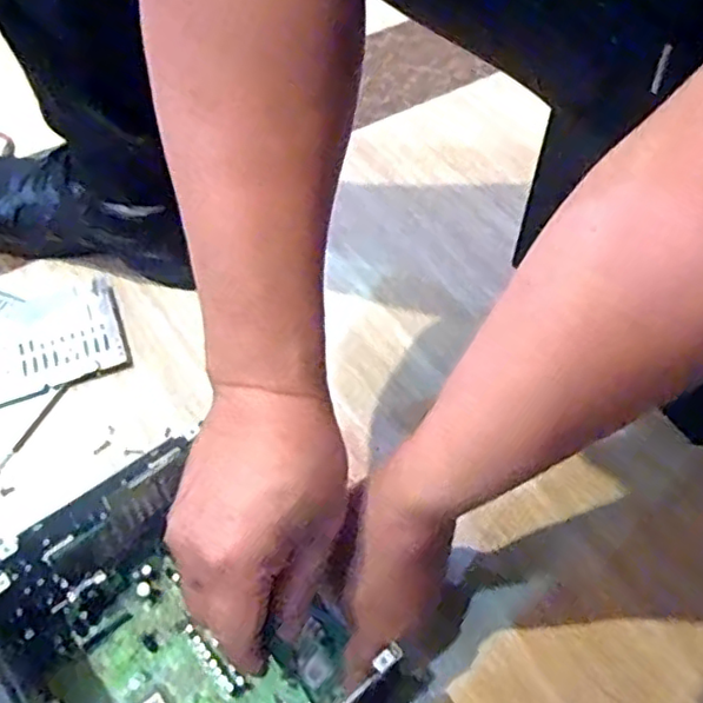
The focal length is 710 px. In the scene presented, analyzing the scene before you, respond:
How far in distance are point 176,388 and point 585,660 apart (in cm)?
36.0

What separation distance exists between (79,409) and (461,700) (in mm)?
350

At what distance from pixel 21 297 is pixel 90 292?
0.218 feet

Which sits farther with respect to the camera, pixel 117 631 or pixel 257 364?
pixel 117 631

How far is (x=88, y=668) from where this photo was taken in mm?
436

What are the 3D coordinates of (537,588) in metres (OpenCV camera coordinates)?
(0.128, 0.163, 0.486)

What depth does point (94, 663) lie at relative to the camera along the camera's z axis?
0.44 metres

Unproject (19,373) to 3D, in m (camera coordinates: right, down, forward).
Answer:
(-0.264, 0.018, 0.577)

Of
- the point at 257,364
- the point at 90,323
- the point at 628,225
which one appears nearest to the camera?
the point at 628,225

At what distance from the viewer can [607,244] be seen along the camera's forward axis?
24.3 cm

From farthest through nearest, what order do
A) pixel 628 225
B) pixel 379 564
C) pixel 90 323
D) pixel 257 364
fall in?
pixel 90 323 → pixel 379 564 → pixel 257 364 → pixel 628 225

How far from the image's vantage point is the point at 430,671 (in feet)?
1.48

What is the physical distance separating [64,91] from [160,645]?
389 mm

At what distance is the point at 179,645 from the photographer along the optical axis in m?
0.45

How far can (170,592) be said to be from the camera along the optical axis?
0.46 meters

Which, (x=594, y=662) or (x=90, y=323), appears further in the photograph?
(x=90, y=323)

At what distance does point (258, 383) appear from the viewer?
1.014ft

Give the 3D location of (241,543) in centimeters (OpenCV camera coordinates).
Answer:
(-4.4, 7.7, 28.7)

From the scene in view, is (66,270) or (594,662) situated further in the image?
(66,270)

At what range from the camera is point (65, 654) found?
1.435 ft

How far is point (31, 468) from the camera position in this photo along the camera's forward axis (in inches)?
21.04

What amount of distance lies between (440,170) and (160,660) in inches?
20.37

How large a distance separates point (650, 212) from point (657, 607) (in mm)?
350
